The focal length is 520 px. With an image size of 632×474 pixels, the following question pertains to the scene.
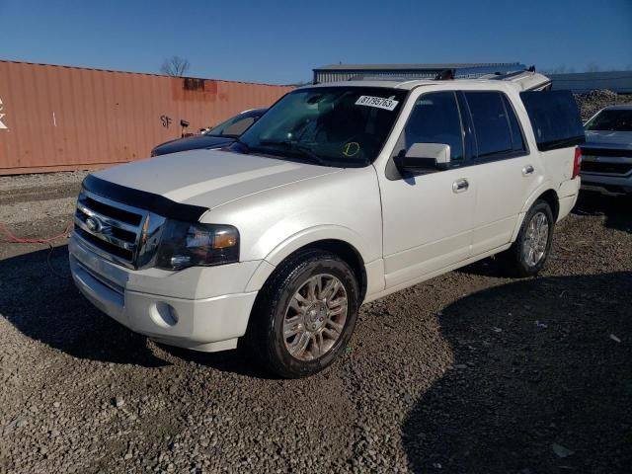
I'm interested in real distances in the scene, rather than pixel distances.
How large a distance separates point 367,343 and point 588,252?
12.7 ft

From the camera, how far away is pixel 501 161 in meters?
4.45

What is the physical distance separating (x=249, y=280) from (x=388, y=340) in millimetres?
1467

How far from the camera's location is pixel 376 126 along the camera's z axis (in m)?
3.72

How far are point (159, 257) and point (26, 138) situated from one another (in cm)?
1200

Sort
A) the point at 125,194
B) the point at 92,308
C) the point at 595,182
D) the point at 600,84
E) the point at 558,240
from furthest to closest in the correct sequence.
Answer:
the point at 600,84 → the point at 595,182 → the point at 558,240 → the point at 92,308 → the point at 125,194

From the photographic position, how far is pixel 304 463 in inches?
100

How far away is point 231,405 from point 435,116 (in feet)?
8.47

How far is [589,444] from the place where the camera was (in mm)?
2689

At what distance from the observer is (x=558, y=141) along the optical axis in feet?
17.1

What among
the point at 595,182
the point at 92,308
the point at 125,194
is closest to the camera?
the point at 125,194

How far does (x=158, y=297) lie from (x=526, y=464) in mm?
2064

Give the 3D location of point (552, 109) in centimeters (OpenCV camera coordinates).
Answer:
(239, -129, 525)

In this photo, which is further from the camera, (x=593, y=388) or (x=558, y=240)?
(x=558, y=240)

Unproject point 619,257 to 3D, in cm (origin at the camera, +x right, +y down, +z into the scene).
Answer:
(354, 24, 604)

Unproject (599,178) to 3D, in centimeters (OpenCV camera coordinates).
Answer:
(457, -95, 834)

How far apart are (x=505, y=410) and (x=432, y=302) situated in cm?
164

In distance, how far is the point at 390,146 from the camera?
3.58 m

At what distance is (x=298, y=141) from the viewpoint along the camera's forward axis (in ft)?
13.0

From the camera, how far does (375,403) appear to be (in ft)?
10.0

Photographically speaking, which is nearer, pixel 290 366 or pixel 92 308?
pixel 290 366

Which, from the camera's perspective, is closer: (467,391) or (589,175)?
(467,391)

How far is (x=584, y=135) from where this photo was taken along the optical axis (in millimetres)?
5660
